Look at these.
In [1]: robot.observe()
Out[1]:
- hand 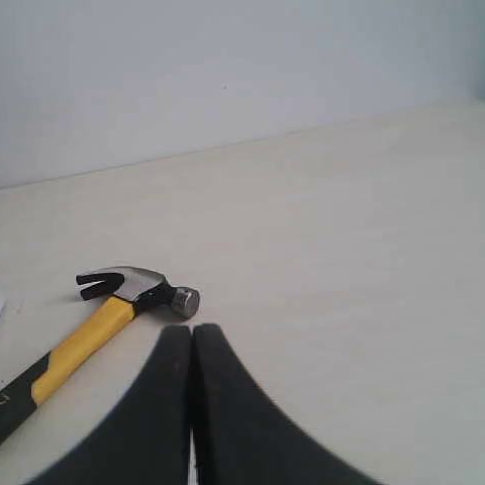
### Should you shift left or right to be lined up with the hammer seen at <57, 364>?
Left.

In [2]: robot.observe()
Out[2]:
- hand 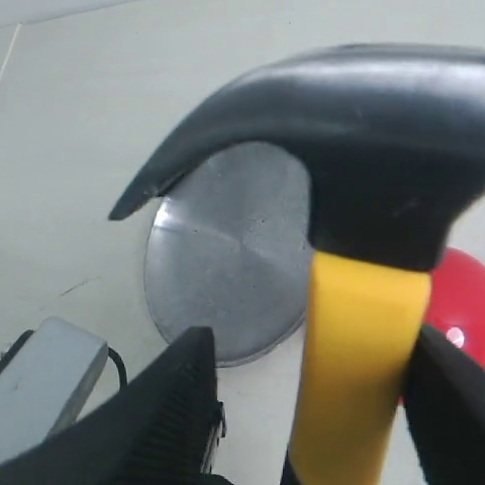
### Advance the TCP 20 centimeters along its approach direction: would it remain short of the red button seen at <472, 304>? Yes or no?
No.

